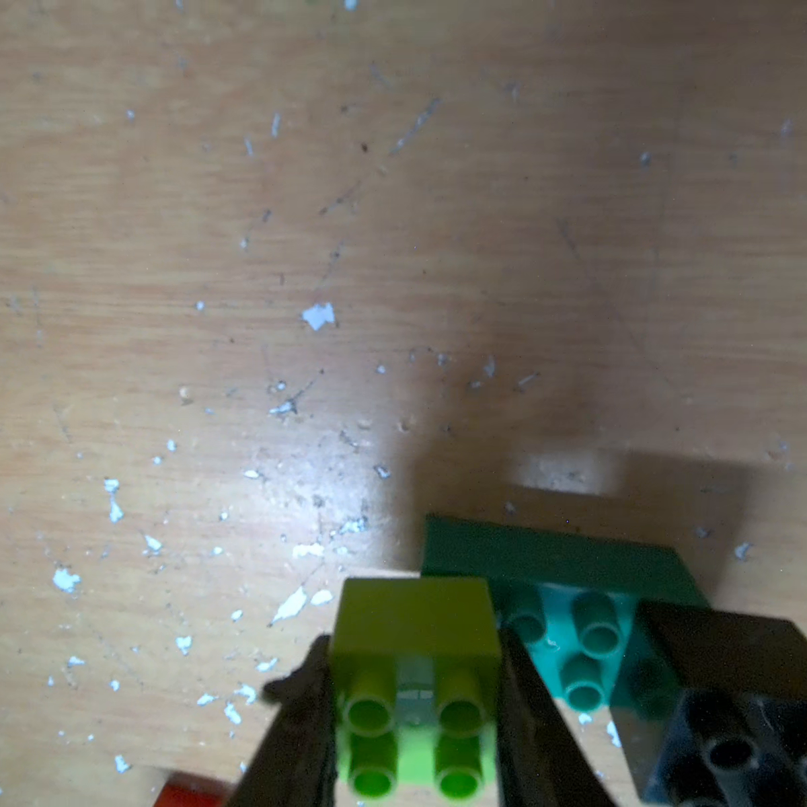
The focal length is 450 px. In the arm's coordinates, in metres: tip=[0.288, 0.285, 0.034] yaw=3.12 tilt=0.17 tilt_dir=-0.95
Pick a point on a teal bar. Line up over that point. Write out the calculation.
Teal bar: at (552, 559)
Spot straight below the gripper: (403, 657)
Gap right in the image ≈ 0.033 m
Gap up in the image ≈ 0.014 m
Image right, in the arm's axes = (cos(yaw), sin(yaw)) = (cos(3.12), sin(3.12)) = (-1.000, 0.022)
Image up, in the arm's axes = (-sin(yaw), cos(yaw)) = (-0.022, -1.000)
Move = gap right × image right + gap up × image up = 0.033 × (-1.000, 0.022) + 0.014 × (-0.022, -1.000) = (-0.033, -0.013) m
Target = tip + move = (0.288, 0.285) + (-0.033, -0.013) = (0.255, 0.272) m
Length of the move = √((-0.033)² + (-0.013)²) = 0.035 m
Lined up before moving (within 0.02 m)? 0.035 ≥ 0.02, so no
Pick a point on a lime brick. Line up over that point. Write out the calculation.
Lime brick: at (415, 622)
Spot straight below the gripper: (403, 657)
Gap right in the image ≈ 0.003 m
Gap up in the image ≈ 0.016 m
Image right, in the arm's axes = (cos(yaw), sin(yaw)) = (cos(3.12), sin(3.12)) = (-1.000, 0.022)
Image up, in the arm's axes = (-sin(yaw), cos(yaw)) = (-0.022, -1.000)
Move = gap right × image right + gap up × image up = 0.003 × (-1.000, 0.022) + 0.016 × (-0.022, -1.000) = (-0.003, -0.016) m
Target = tip + move = (0.288, 0.285) + (-0.003, -0.016) = (0.285, 0.269) m
Length of the move = √((-0.003)² + (-0.016)²) = 0.016 m
Lined up before moving (within 0.02 m)? 0.016 < 0.02, so yes
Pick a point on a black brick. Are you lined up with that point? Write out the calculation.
Black brick: at (747, 685)
Spot straight below the gripper: (403, 657)
Gap right in the image ≈ 0.059 m
Gap up in the image ≈ 0.012 m (as if seen from straight overhead; perspective puts the point's pixel below the landing spot)
Image right, in the arm's axes = (cos(yaw), sin(yaw)) = (cos(3.12), sin(3.12)) = (-1.000, 0.022)
Image up, in the arm's axes = (-sin(yaw), cos(yaw)) = (-0.022, -1.000)
Move = gap right × image right + gap up × image up = 0.059 × (-1.000, 0.022) + 0.012 × (-0.022, -1.000) = (-0.059, -0.011) m
Target = tip + move = (0.288, 0.285) + (-0.059, -0.011) = (0.229, 0.274) m
Length of the move = √((-0.059)² + (-0.011)²) = 0.060 m
Lined up (within 0.02 m)? 0.060 ≥ 0.02, so no
